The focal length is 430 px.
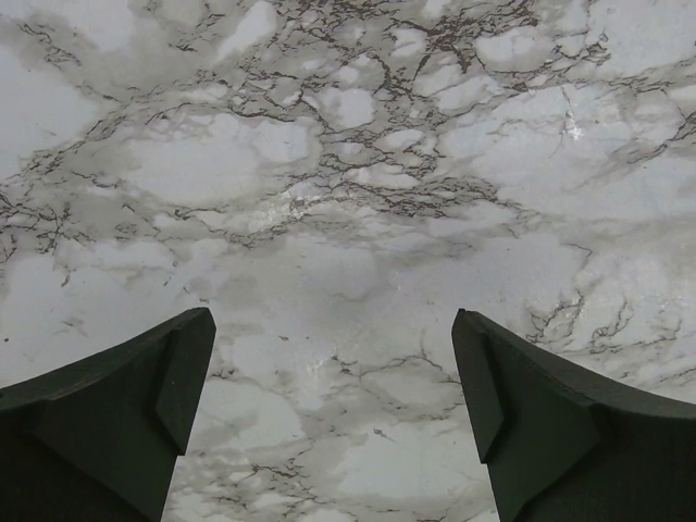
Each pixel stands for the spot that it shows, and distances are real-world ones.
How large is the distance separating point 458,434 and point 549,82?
20.8cm

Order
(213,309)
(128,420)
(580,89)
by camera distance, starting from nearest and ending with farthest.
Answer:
(128,420) → (580,89) → (213,309)

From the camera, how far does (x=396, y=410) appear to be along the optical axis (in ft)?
0.853

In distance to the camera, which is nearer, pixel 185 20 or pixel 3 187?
pixel 185 20

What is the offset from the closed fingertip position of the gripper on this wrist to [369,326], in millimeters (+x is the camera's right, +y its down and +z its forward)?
(17, 17, 105)

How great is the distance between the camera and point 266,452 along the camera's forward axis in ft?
0.892

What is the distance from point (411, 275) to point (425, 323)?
3.0cm

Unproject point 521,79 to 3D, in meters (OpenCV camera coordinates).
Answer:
(0.091, -0.100, 0.228)

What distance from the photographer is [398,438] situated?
263 millimetres

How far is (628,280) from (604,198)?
0.048m

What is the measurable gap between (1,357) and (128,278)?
108 mm

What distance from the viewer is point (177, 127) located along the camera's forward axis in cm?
24.8

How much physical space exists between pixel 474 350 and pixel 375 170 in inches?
5.47

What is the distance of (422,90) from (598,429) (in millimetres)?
207

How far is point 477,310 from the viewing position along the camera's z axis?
247 mm

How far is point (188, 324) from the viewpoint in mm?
129

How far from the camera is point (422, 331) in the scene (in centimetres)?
25.2

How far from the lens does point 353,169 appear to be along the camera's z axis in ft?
0.794

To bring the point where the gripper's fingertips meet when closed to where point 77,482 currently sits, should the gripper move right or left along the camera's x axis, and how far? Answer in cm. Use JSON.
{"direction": "left", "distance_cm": 4.4}

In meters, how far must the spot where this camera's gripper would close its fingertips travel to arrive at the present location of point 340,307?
0.105

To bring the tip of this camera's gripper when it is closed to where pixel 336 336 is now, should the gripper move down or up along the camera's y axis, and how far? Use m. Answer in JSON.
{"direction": "down", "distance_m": 0.023}

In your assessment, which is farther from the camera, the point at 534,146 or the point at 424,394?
the point at 424,394

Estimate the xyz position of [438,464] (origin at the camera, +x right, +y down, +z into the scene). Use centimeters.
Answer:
(5.4, 12.3, 26.3)

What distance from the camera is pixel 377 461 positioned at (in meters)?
0.266

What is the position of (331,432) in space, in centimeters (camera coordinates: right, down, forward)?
(-1.3, 10.4, 26.6)

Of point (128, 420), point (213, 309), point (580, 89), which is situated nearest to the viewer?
point (128, 420)
